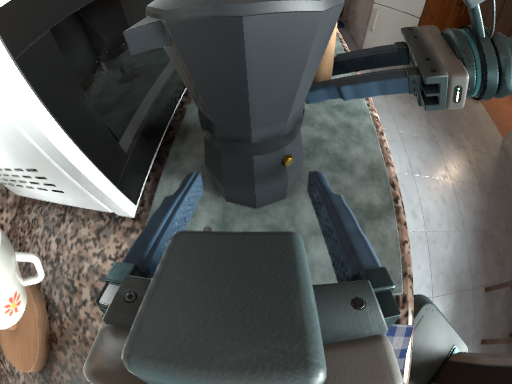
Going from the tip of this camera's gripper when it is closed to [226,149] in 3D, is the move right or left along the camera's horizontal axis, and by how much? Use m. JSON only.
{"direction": "left", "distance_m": 0.020}

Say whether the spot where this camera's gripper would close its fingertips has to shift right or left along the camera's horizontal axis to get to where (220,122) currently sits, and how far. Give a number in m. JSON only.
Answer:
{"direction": "left", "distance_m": 0.021}

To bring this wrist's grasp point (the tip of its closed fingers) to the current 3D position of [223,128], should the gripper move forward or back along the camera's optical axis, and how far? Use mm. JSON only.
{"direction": "back", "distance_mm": 29}

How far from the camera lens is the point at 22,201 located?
0.234 m

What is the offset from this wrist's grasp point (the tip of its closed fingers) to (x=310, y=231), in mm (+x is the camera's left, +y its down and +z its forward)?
(-52, 45, 34)

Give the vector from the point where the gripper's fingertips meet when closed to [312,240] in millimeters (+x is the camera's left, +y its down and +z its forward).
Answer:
(-53, 53, 30)

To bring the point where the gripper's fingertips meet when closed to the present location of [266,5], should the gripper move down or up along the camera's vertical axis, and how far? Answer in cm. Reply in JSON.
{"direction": "up", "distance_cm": 5.9}

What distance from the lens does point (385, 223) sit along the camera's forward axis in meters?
0.202

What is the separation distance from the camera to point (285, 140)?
0.152 meters

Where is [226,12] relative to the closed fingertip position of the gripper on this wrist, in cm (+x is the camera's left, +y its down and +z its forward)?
(0.9, -5.6, -10.7)

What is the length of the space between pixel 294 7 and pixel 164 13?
0.170ft

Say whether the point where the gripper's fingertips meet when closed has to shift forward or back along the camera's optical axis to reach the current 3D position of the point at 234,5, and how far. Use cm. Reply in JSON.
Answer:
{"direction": "back", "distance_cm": 10.9}

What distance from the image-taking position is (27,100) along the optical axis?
0.232ft

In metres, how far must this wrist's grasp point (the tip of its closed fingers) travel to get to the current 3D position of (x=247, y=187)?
0.019

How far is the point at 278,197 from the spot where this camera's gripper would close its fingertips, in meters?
0.050

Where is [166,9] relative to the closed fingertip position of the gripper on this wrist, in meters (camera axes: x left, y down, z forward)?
(0.035, -0.066, -0.105)

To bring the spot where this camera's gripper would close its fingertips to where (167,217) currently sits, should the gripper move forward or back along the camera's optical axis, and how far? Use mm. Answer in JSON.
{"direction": "back", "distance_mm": 57}

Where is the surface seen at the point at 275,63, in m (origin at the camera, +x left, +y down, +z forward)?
(-0.009, -0.058, 0.088)
